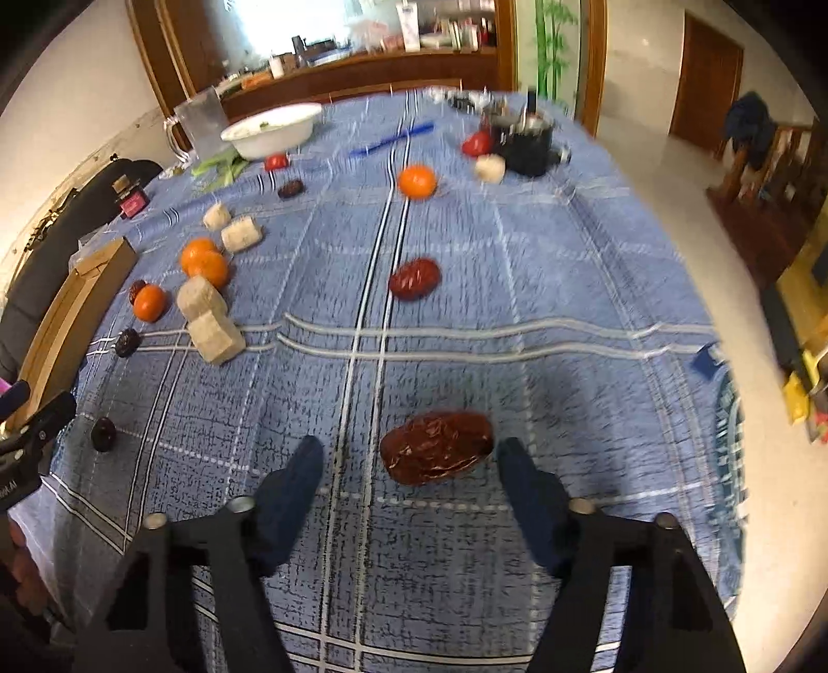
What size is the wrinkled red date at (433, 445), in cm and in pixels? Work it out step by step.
Actual size ≈ 4.3 cm
Endpoints: (383, 461), (491, 427)
Size in the image = √((491 − 383)² + (461 − 427)²) = 113 px
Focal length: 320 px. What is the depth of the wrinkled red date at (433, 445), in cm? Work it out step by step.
Depth = focal length × actual size / size in the image = 320 × 4.3 / 113 = 12.2 cm
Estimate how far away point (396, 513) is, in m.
0.122
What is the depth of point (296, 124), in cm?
31.4
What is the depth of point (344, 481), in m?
0.132
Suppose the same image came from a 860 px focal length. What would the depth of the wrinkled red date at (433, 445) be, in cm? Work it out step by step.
Depth = focal length × actual size / size in the image = 860 × 4.3 / 113 = 32.7 cm
